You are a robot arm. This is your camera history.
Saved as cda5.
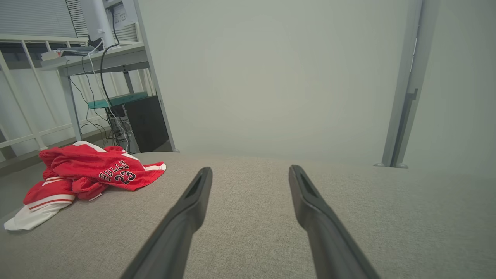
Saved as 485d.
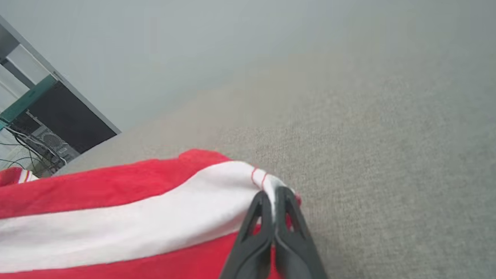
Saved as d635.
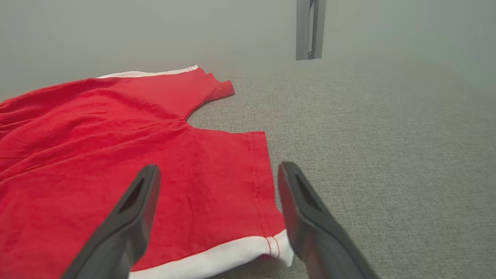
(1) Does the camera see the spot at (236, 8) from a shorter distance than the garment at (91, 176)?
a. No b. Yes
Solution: a
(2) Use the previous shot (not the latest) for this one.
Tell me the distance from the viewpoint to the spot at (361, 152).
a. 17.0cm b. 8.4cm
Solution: a
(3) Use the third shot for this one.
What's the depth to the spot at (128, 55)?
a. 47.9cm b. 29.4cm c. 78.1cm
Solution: c
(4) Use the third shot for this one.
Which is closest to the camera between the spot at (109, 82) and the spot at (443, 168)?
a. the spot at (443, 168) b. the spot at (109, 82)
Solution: a
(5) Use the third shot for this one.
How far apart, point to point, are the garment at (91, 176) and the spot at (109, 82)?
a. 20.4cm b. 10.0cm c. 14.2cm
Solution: a
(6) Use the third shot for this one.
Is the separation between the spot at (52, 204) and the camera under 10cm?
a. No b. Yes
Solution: a
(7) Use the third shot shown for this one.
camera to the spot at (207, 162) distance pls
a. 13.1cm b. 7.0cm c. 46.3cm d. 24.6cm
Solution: d
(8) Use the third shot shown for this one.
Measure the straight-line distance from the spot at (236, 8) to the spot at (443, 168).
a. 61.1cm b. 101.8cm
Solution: a
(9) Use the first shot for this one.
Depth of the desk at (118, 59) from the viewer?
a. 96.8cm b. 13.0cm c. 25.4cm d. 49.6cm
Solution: a
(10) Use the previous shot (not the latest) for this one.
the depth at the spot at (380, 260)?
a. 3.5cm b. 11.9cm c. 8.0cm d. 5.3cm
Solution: b
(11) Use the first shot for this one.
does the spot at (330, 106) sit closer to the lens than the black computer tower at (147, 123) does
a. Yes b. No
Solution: a
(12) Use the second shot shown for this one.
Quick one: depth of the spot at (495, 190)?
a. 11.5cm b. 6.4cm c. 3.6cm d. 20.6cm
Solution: a
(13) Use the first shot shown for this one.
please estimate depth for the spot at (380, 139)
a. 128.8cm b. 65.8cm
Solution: b
